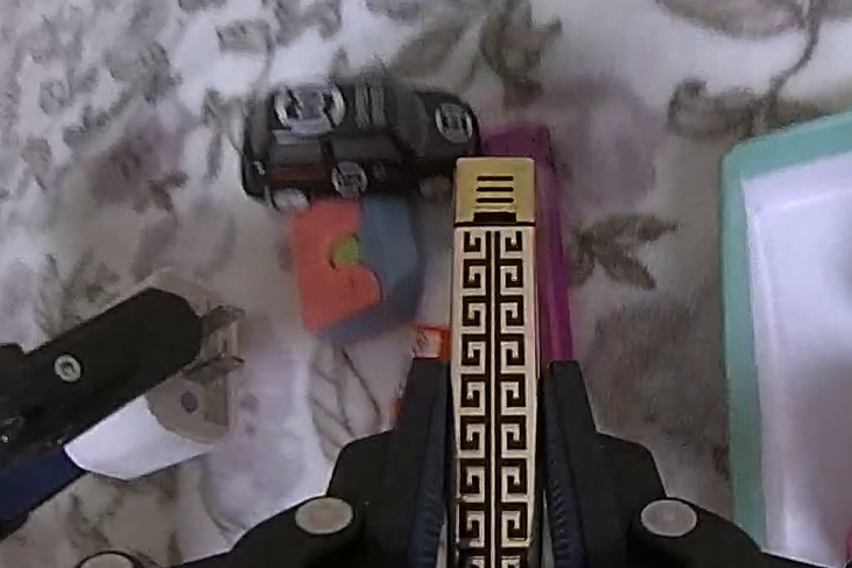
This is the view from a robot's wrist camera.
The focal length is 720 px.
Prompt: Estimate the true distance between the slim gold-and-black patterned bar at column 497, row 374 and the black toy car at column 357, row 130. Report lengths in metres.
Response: 0.100 metres

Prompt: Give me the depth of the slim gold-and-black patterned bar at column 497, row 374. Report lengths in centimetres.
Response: 11.7 centimetres

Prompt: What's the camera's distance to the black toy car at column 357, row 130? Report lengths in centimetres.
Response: 19.6 centimetres

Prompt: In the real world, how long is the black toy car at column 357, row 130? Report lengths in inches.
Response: 2.8 inches

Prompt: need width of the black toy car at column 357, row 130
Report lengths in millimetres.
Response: 35 millimetres

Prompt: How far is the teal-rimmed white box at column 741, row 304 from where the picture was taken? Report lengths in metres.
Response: 0.141 metres

